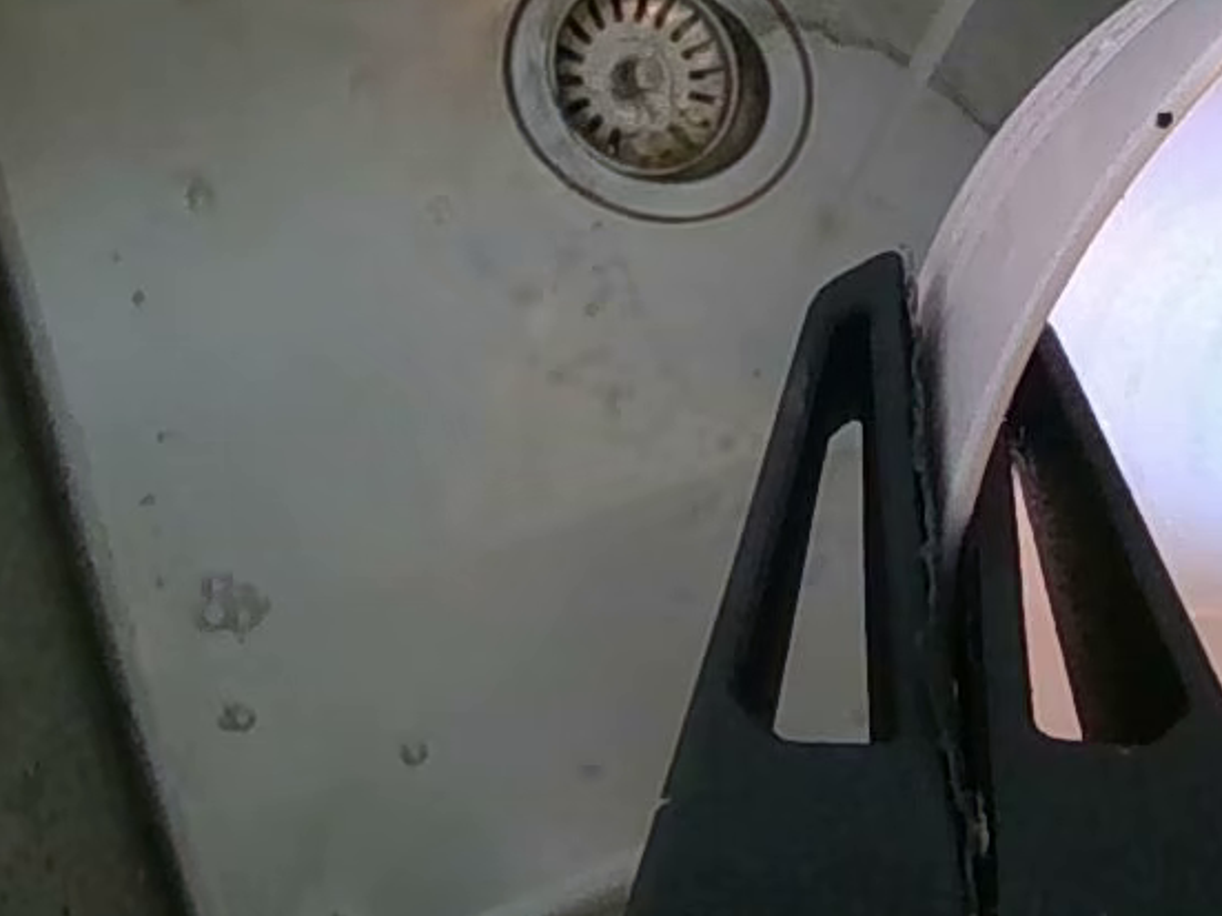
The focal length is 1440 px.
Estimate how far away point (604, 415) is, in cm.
50.6
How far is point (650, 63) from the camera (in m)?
0.55
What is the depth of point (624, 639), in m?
0.49
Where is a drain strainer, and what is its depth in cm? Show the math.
Location: (655, 63)
Endpoints: (508, 79), (806, 79)
Apparent size = 806 - 508 = 298 px
Physical size: about 11.4 cm
Distance = focal length * physical size / apparent size = 1440 * 11.4 / 298 = 55.1 cm
